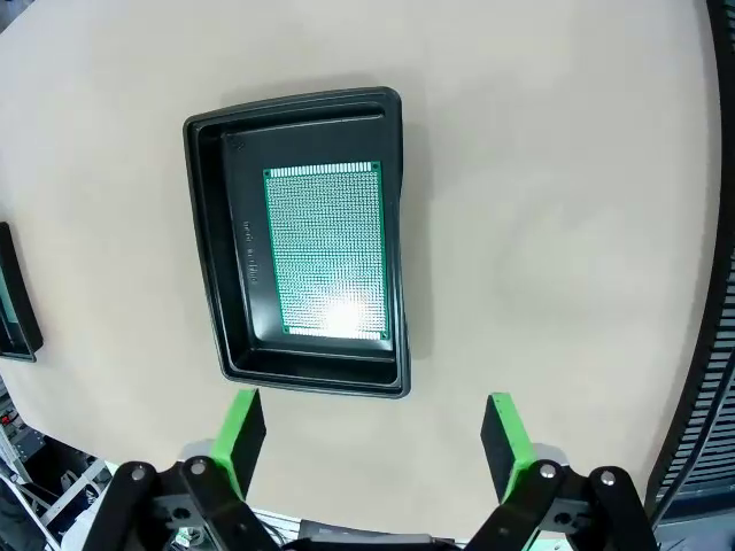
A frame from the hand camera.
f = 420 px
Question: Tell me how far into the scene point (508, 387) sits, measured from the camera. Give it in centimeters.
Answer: The depth is 27 cm.

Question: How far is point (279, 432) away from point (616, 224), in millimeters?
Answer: roughly 309 mm

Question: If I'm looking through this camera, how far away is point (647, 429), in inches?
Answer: About 10 in from the camera.

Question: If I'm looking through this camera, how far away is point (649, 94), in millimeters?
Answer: Its depth is about 184 mm.

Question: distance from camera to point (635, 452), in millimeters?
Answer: 264 mm or so.

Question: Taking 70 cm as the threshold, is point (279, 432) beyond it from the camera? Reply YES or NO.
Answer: NO

